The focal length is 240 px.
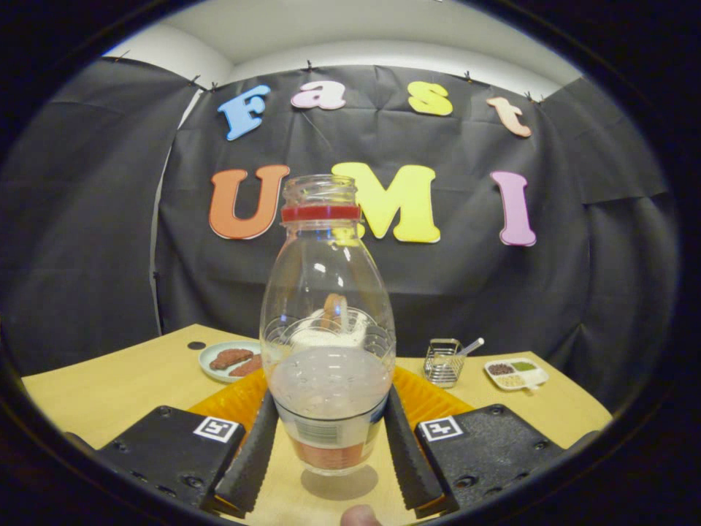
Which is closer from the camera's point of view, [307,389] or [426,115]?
[307,389]

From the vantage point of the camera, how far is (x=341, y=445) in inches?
3.61

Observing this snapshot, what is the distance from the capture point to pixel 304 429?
0.09 metres

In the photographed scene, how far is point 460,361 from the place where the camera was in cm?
43.0

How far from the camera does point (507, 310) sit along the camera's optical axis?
657 mm

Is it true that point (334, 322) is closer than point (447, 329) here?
Yes

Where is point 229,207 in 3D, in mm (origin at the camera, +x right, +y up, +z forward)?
(-452, 248, 804)

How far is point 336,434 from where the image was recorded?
8.8cm

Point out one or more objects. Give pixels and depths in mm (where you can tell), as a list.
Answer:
- white divided dish (516, 375): 400 mm
- bottle (327, 342): 85 mm
- pale green plate (214, 373): 394 mm
- orange coaster (434, 398): 91 mm
- pale wooden table (119, 387)
- small wire basket (445, 362)

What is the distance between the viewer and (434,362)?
449 mm

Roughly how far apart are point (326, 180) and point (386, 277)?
0.63m

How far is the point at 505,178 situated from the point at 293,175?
76.7 cm

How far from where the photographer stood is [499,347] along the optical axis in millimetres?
655

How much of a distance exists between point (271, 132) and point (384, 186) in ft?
1.83

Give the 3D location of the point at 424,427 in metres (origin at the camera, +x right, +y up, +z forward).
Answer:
(0.029, -0.068, 0.065)

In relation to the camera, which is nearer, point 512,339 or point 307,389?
point 307,389

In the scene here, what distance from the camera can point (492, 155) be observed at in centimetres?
69.4

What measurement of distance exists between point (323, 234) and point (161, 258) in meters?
1.09
